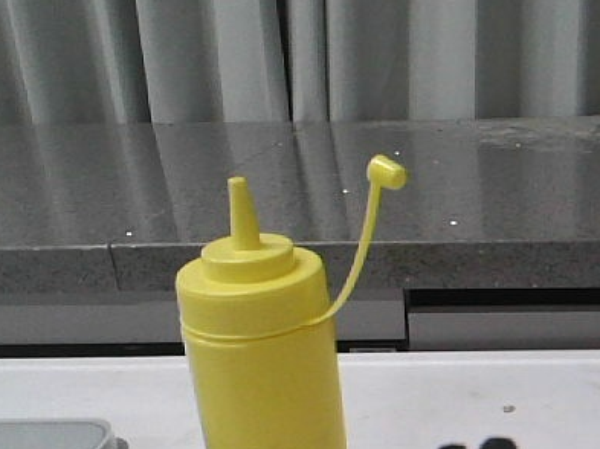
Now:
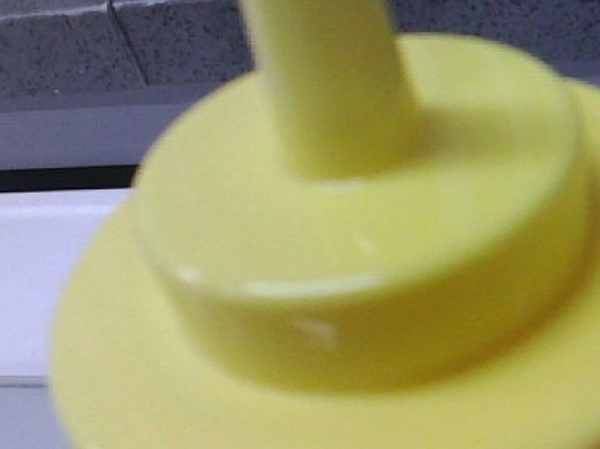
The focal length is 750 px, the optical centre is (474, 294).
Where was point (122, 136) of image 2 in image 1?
[90, 324]
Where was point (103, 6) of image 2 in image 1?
[104, 246]
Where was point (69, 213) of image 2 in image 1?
[43, 368]
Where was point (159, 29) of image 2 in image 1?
[135, 260]
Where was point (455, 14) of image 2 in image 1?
hidden
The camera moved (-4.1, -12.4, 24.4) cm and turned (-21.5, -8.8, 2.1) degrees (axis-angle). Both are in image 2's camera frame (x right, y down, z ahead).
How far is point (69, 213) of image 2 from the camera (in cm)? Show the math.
Same point in image 1: (43, 368)
Lens distortion: small
Corrected for the turn = (43, 368) rotated by (21.5, 8.8, -2.1) degrees = (173, 99)
Parallax in y = 99 − 213 = -114 px
Pixels from centre = 99 − 294 = -195 px
Depth = (focal length × move down − pixels from centre × move ahead) ÷ parallax = (750 × (-12.4) − (-195) × 24.4) ÷ (-114) = (-9300 − (-4758)) ÷ (-114) = -4542 ÷ (-114) = 39.8 cm
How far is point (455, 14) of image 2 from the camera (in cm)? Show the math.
Same point in image 1: hidden, so can't triangulate
Depth ≈ 30.7 cm
